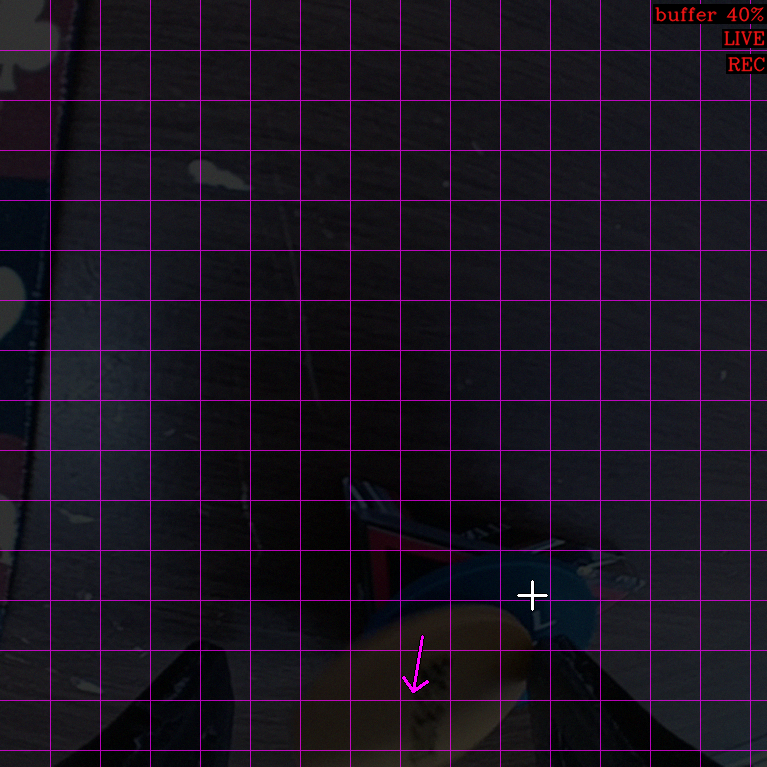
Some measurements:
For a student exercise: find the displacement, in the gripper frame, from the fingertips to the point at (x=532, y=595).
right 2.7 centimeters, up 1.6 centimeters, forward 0.4 centimeters
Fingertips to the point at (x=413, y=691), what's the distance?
about 1.3 centimeters
